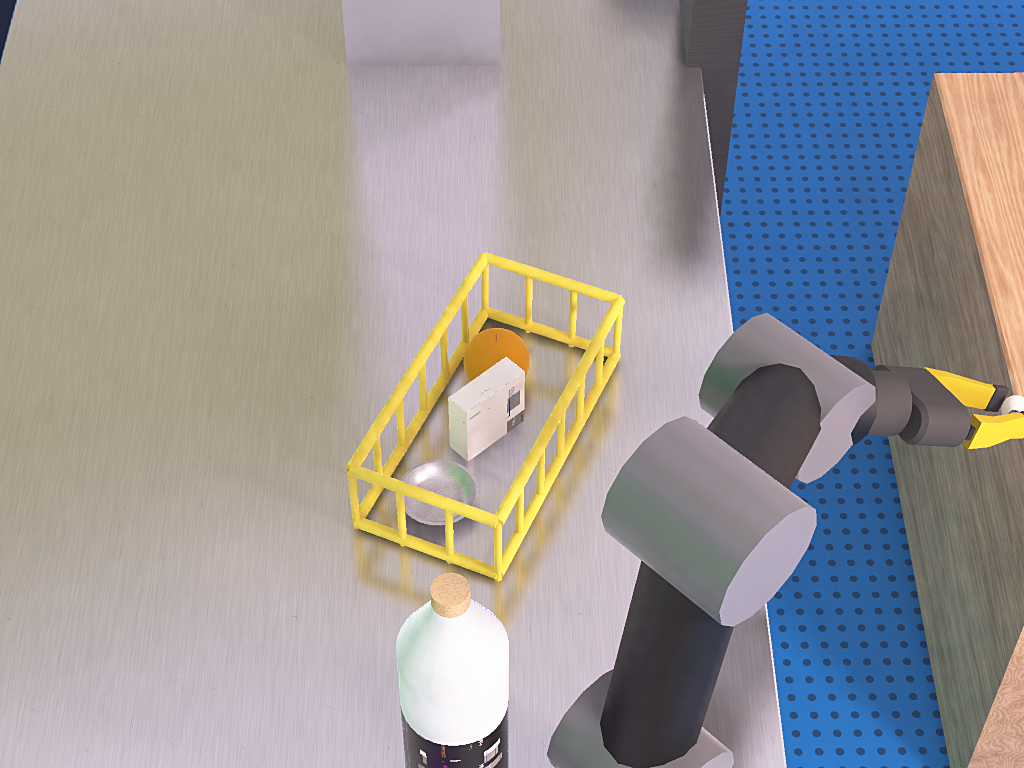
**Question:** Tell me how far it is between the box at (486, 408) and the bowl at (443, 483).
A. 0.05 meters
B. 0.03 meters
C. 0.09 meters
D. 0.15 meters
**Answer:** C.

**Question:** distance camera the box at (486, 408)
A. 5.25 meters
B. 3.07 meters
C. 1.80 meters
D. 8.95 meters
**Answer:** C.

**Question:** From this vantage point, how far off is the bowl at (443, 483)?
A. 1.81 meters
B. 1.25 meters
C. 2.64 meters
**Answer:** A.

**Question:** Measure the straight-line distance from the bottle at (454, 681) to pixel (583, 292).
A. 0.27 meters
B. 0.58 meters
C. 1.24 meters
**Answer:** B.

